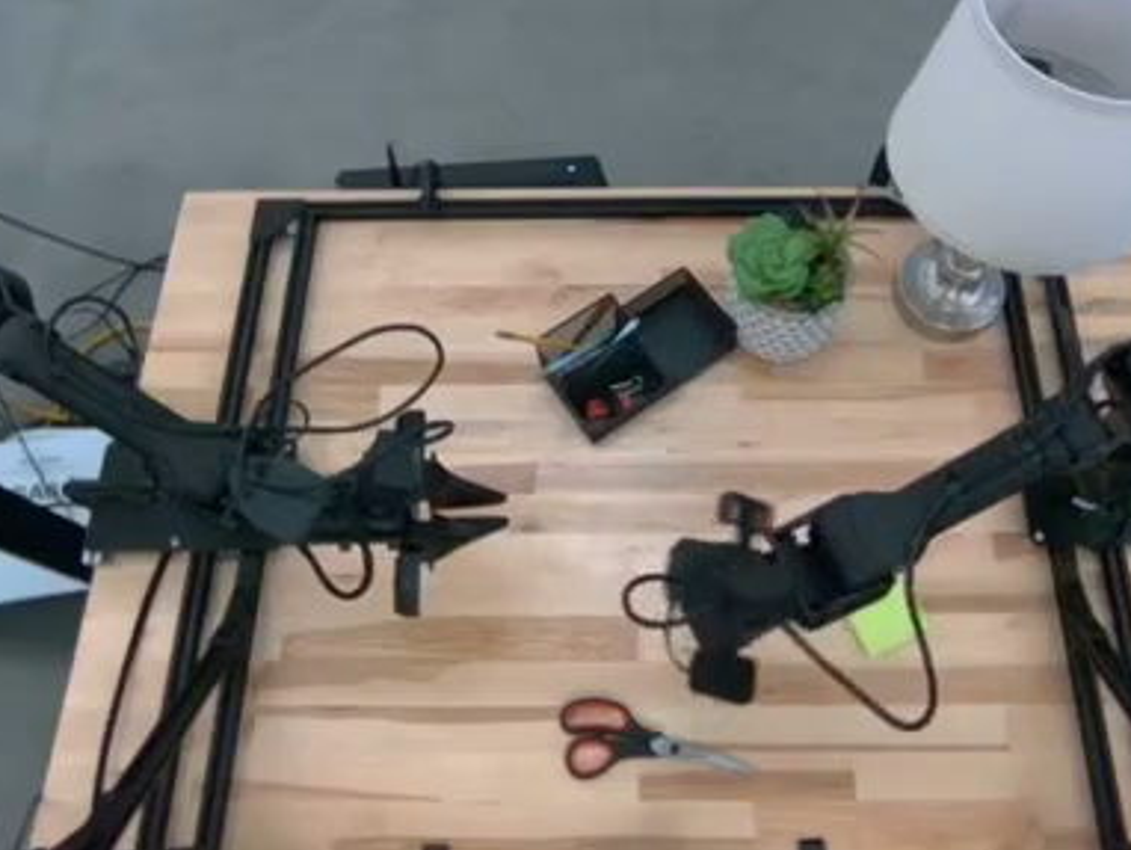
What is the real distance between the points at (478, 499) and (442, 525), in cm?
5.5
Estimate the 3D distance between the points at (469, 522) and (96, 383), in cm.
32.1
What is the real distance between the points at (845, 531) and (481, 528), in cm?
32.3
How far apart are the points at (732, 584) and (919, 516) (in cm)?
14.7
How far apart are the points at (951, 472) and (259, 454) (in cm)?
55.6
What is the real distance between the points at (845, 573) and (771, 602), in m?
0.06
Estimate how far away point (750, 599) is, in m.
0.70
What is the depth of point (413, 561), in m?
0.78
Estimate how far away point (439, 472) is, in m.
0.85
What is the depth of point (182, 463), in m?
0.78
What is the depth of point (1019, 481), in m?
0.66
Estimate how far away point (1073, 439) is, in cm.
64.4
